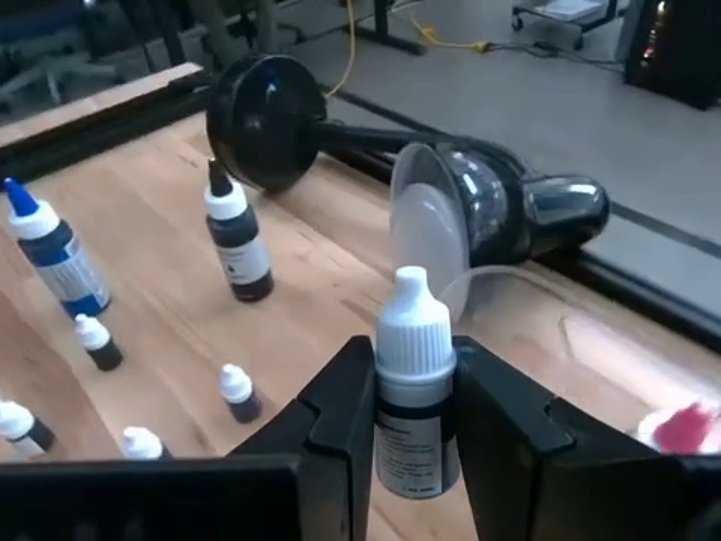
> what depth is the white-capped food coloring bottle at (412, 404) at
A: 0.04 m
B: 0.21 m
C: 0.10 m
C
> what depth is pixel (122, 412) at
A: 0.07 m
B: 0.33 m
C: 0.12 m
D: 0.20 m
B
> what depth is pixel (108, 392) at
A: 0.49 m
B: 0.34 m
B
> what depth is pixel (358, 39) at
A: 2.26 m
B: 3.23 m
B
